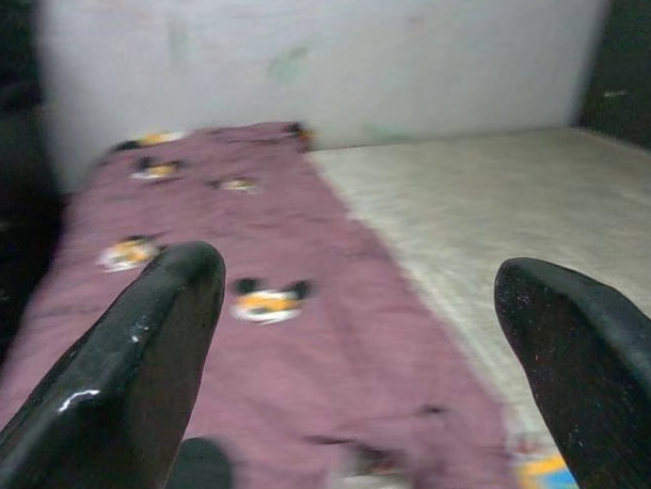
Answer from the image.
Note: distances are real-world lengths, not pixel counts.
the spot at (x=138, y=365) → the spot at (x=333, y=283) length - 69 centimetres
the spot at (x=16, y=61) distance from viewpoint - 88 centimetres
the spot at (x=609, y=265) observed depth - 82 centimetres
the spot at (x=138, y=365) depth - 6 centimetres
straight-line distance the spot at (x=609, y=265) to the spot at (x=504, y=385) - 42 centimetres
